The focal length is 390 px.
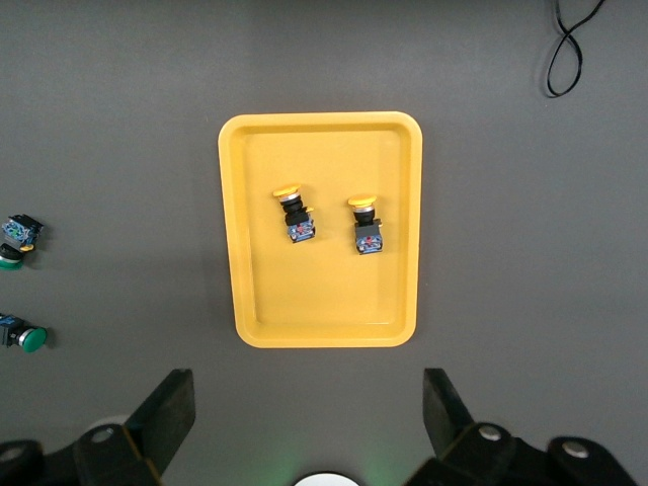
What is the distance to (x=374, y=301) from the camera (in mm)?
592

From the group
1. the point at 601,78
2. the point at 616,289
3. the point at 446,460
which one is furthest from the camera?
the point at 616,289

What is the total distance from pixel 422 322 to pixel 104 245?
0.49m

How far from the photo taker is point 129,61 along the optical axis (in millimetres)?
517

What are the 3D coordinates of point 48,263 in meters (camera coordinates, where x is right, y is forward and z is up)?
(-0.428, 0.596, -0.030)

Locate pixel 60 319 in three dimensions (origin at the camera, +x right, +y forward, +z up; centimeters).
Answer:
(-42.6, 62.0, -12.0)

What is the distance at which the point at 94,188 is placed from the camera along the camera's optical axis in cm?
56.3

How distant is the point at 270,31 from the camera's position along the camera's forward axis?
19.74 inches

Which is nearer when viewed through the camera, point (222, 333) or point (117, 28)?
point (117, 28)

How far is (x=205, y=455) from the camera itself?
680mm

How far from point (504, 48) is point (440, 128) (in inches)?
4.87

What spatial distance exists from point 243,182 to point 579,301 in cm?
52.5

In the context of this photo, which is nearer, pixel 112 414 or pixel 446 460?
pixel 446 460

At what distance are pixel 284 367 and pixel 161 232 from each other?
0.926 ft

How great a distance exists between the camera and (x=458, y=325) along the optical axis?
599 mm

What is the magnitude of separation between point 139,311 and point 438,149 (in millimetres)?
511

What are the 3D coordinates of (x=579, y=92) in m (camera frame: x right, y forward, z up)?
(0.330, 0.507, 0.198)

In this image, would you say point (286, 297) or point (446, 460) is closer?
point (446, 460)

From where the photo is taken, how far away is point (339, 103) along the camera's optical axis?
52.1 centimetres

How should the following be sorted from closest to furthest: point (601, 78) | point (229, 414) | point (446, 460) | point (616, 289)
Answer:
1. point (446, 460)
2. point (601, 78)
3. point (616, 289)
4. point (229, 414)

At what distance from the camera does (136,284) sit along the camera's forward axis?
600 mm

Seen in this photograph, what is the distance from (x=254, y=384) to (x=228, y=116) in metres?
0.42

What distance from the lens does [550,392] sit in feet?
2.05
